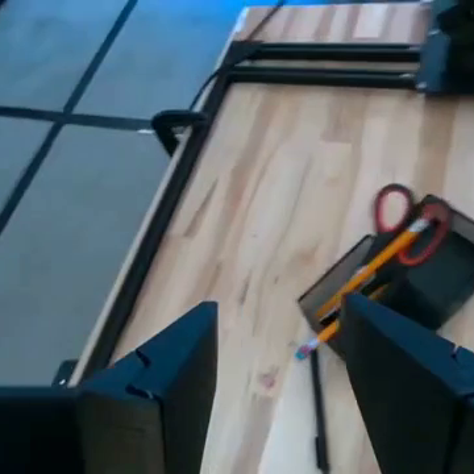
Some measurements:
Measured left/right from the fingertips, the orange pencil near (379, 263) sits 11.5 cm to the right.
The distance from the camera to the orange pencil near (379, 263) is 39.5 cm.
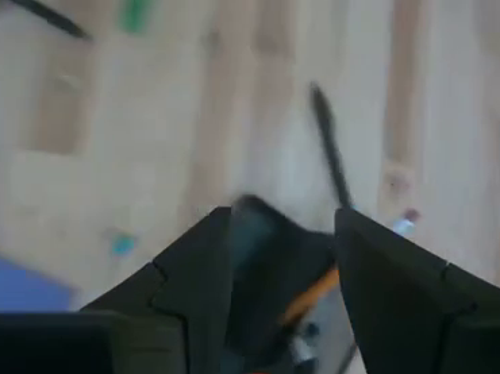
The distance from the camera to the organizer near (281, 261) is 37.3 cm.
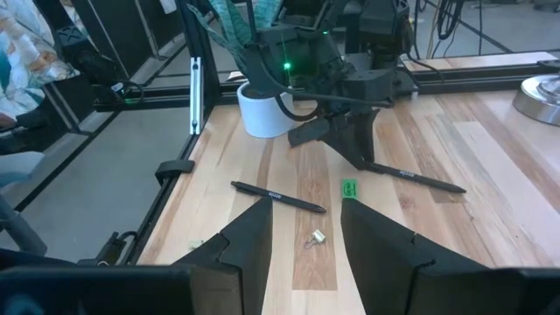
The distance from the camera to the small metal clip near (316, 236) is 33.6 cm.
